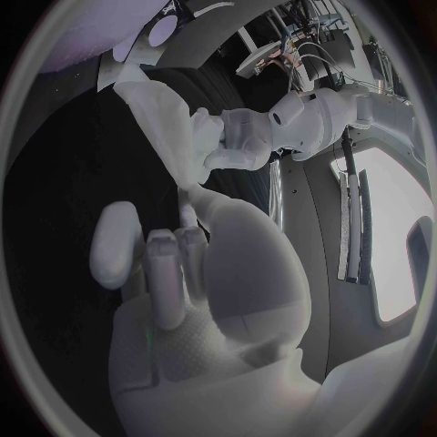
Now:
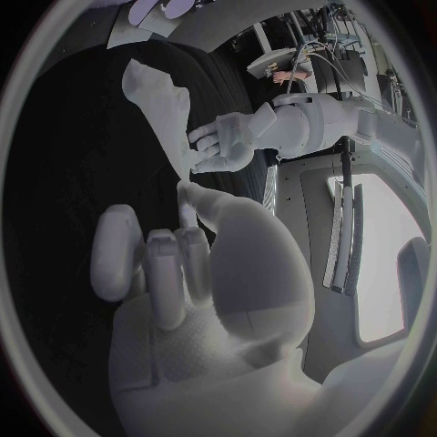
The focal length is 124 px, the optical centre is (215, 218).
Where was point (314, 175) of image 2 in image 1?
[317, 162]
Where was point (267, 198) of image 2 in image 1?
[273, 192]
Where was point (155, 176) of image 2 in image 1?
[162, 200]
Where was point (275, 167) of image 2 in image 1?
[277, 161]
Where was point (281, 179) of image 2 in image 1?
[285, 173]
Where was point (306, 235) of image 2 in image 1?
[316, 225]
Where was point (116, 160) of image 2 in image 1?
[122, 193]
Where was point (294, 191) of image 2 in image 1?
[299, 183]
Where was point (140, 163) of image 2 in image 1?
[146, 191]
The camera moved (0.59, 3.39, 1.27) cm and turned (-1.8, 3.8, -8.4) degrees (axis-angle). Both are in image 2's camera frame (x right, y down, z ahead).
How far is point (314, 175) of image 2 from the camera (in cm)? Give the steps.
In image 1: (317, 162)
Lens distortion: too large to triangulate
Depth ≈ 191.6 cm
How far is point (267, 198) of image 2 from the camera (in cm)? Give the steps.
In image 1: (273, 192)
Lens distortion: small
With the camera's turn undone = (273, 192) rotated by (1.8, -3.8, 8.4) degrees = (267, 197)
Parallax in y = 197 - 198 = -1 px, too small to triangulate
Depth ≈ 213.6 cm
